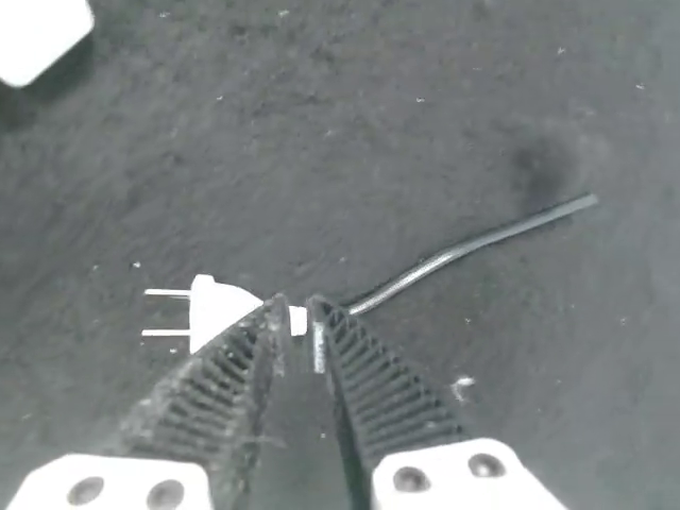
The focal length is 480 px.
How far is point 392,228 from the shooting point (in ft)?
0.572

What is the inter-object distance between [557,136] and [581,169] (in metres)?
0.018

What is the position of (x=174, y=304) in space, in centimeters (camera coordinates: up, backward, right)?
(-1.7, -15.1, -5.0)

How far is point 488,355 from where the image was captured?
19.1 centimetres

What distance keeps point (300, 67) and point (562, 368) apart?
0.160m

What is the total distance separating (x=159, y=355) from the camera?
0.150m

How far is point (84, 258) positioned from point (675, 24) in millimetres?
264

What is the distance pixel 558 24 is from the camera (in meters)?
0.196

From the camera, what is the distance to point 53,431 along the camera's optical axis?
5.55 inches

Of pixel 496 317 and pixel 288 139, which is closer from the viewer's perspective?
pixel 288 139

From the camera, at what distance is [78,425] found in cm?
14.3

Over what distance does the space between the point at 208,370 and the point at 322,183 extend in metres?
0.084

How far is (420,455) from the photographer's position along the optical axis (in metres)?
0.078

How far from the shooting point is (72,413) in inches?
5.61

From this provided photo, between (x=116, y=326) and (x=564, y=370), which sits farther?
(x=564, y=370)

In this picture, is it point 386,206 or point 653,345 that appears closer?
point 386,206

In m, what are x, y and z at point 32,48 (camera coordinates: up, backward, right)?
(0.049, -0.119, -0.075)
